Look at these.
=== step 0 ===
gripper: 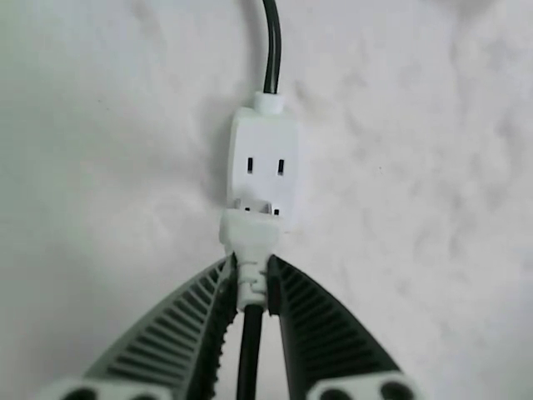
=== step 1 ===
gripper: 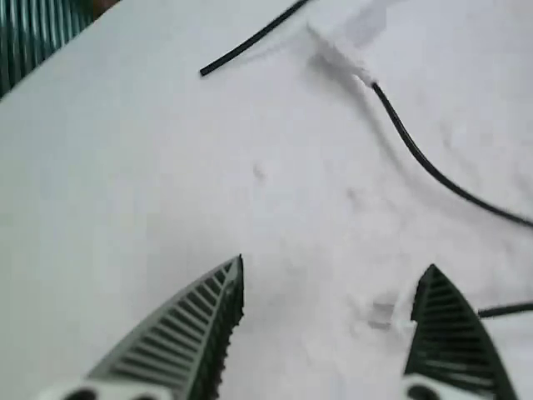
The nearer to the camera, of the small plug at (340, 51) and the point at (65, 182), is the small plug at (340, 51).
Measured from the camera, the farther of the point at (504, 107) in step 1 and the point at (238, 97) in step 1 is the point at (238, 97) in step 1.
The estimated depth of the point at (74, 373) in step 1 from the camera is 12.2 inches.
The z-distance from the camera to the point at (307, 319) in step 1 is 8.8 inches.
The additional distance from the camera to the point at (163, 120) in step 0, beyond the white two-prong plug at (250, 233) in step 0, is 0.8 inches.
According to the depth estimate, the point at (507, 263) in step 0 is 7.2 inches from the camera.
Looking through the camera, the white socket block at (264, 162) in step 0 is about 5.7 inches away.
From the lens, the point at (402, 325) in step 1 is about 7.9 inches away.
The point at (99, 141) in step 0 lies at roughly 6.1 inches from the camera.
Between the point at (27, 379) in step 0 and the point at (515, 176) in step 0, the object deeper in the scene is the point at (27, 379) in step 0.
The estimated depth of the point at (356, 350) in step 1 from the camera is 8.2 inches.
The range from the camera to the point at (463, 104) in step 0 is 5.9 inches.
